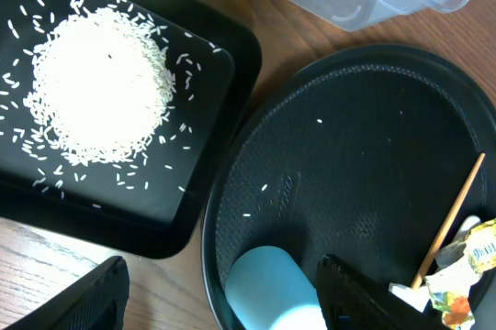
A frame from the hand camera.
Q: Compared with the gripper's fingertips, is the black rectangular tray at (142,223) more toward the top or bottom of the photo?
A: Top.
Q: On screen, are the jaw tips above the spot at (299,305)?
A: Yes.
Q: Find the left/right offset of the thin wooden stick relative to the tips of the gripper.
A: 26.0 centimeters right.
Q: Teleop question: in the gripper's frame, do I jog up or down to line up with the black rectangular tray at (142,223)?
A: Down.
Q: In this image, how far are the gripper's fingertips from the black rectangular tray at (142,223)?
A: 17.6 centimeters.
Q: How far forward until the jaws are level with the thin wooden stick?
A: 20.6 centimeters.
